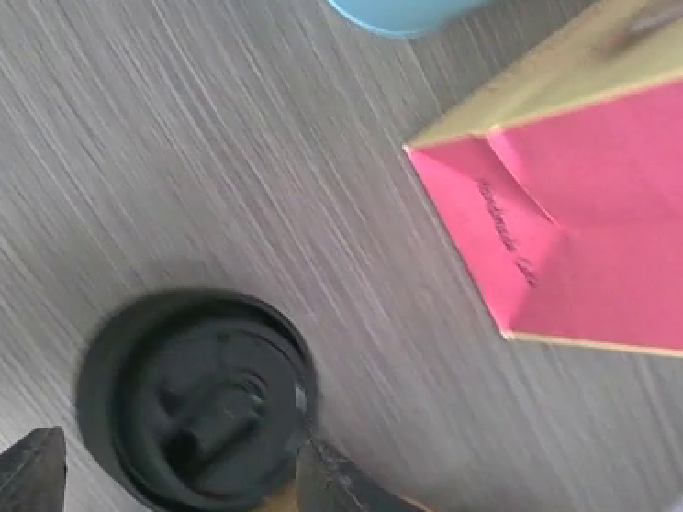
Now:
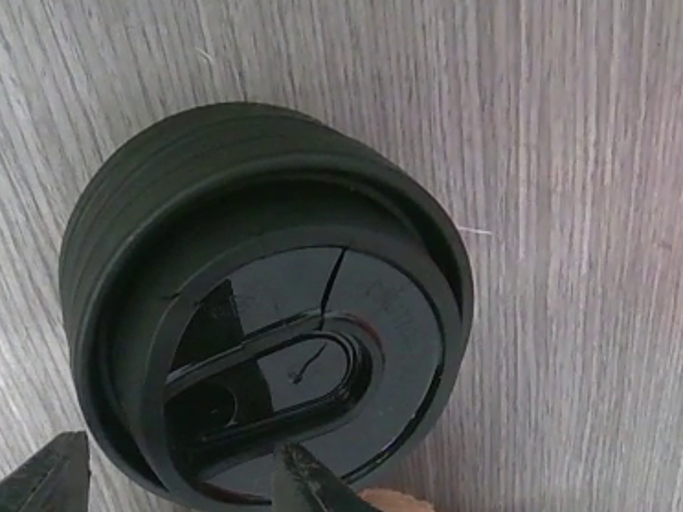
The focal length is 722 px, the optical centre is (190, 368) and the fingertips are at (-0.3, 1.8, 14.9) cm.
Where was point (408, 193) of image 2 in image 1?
[248, 302]
